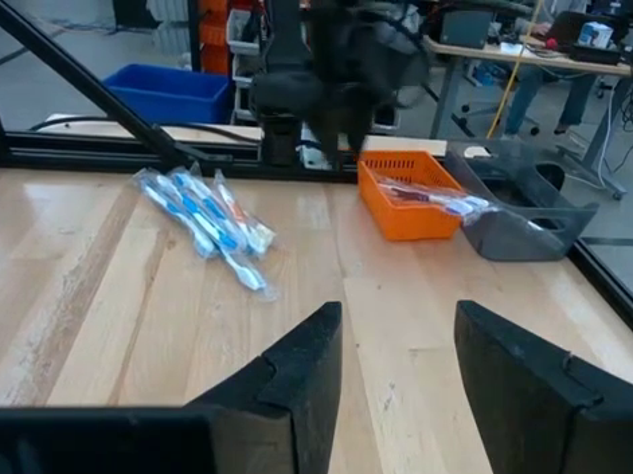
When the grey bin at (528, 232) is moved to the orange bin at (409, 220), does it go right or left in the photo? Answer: left
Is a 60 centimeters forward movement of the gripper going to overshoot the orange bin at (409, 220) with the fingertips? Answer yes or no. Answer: yes
